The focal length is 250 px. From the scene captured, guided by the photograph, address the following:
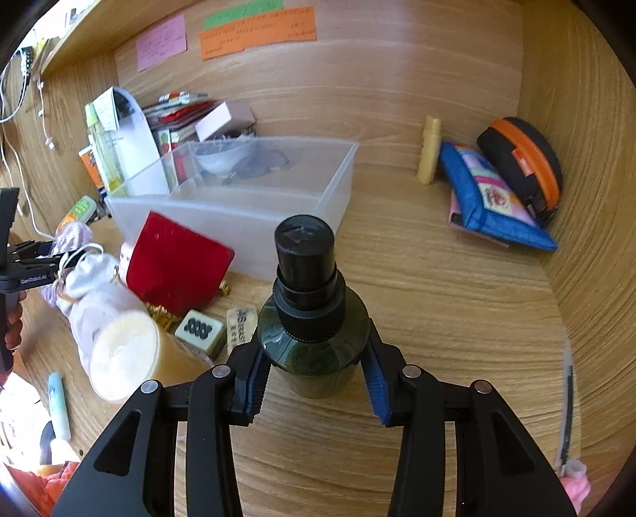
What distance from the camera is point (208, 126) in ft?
1.02

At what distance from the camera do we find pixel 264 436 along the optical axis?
0.12 metres

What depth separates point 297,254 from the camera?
2.33 inches

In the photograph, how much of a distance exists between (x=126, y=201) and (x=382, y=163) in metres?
0.36

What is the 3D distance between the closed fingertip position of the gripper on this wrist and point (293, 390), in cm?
4.0

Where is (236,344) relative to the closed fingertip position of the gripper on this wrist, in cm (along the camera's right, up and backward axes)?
(-5.3, -1.7, -2.4)

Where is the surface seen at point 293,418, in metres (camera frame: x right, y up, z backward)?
(-0.013, -0.093, -0.127)

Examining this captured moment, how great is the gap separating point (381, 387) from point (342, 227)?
0.20 meters

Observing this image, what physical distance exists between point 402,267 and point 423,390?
0.16 m

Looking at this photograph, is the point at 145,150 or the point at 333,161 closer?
the point at 333,161

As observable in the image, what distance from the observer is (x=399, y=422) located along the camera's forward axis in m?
0.06

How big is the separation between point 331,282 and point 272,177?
0.27 metres

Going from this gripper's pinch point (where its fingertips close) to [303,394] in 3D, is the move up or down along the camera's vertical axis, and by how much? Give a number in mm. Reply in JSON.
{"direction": "down", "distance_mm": 33}

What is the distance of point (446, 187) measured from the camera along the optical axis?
1.049 ft

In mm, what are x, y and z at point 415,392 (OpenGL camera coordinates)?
(32, -40, -65)

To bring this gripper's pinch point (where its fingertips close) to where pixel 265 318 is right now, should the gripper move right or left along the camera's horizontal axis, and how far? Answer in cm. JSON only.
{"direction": "left", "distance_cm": 2.0}

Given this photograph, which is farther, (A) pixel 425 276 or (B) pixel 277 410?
(A) pixel 425 276

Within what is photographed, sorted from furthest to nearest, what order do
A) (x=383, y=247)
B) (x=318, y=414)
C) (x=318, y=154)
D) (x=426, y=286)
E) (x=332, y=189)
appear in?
(x=318, y=154), (x=383, y=247), (x=426, y=286), (x=332, y=189), (x=318, y=414)

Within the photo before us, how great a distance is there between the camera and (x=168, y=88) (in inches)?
12.92

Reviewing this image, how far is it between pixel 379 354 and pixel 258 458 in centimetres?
10.0

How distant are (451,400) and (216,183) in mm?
374

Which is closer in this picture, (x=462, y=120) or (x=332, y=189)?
(x=332, y=189)

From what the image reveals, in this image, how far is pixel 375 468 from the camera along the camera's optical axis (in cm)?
10.1

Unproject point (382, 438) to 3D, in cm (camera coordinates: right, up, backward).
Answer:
(4.0, -10.2, -11.4)

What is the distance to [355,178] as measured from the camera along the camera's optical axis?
34.3cm

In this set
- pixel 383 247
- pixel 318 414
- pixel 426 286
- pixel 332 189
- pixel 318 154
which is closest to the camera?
pixel 318 414

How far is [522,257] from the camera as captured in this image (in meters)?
0.21
